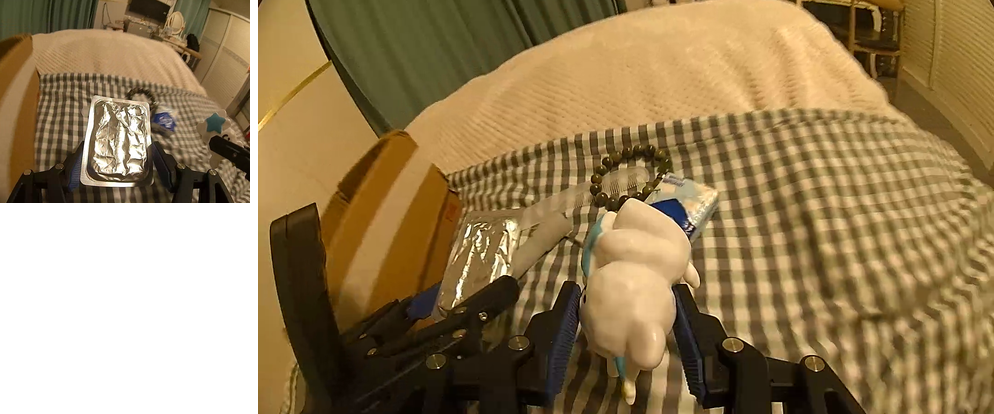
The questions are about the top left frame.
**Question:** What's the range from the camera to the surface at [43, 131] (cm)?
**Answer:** Around 15.1 cm.

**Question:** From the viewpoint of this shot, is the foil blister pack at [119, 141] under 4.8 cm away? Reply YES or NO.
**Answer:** NO.

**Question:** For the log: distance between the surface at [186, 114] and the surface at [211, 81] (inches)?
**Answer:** Around 79.1 in.

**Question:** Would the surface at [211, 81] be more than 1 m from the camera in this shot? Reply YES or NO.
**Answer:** YES.

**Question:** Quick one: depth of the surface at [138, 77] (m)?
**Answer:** Around 0.302 m.

